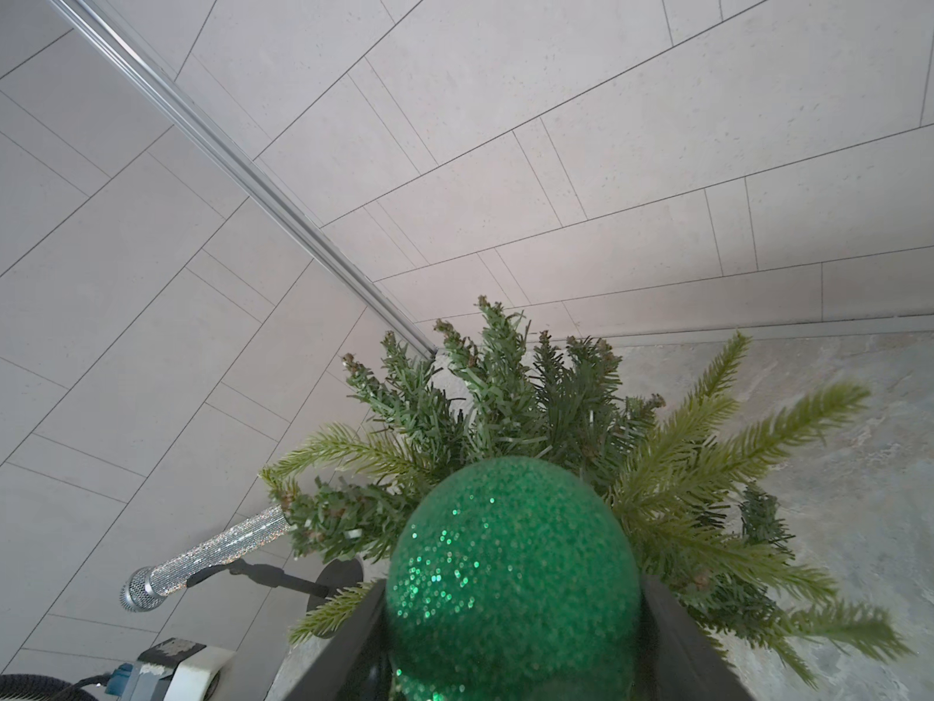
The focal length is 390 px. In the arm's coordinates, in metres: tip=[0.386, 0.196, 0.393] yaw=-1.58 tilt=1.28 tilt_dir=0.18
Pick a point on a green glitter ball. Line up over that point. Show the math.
Green glitter ball: pixel (513, 576)
Spot straight below the gripper: (514, 595)
Error right in the image ~ 0.015 m
Error up in the image ~ -0.006 m, after correcting for the viewing angle (in raw pixels, the point is above the landing spot)
Image right, in the arm's axes = (cos(yaw), sin(yaw)) = (cos(-1.58), sin(-1.58)) = (-0.009, -1.000)
Image up, in the arm's axes = (-sin(yaw), cos(yaw)) = (1.000, -0.009)
Move = error right * image right + error up * image up = 0.015 * (-0.009, -1.000) + (-0.006) * (1.000, -0.009) = (-0.006, -0.015) m
Target = tip + move = (0.386, 0.196) + (-0.006, -0.015) = (0.380, 0.181) m
Length of the move = sqrt((-0.006)**2 + (-0.015)**2) = 0.016 m
Lined up already (within 0.02 m)? 0.016 < 0.02, so yes
